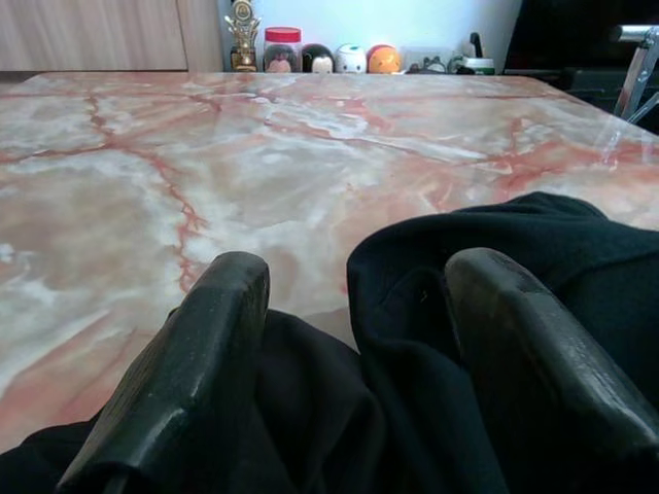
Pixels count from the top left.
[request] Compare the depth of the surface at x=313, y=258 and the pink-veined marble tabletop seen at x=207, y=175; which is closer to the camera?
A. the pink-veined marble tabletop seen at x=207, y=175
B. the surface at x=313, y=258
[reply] B
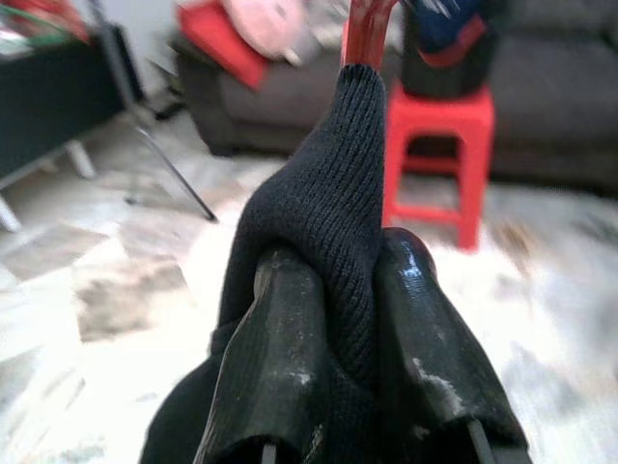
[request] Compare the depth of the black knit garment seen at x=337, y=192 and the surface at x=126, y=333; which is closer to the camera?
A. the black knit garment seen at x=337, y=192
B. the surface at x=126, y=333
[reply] A
